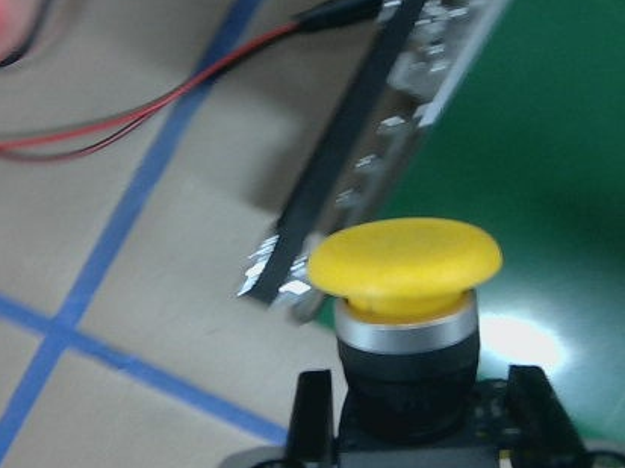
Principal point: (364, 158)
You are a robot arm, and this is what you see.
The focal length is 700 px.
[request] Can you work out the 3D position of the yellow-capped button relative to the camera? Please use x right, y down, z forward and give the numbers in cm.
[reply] (0.8, 2.2, 14.1)
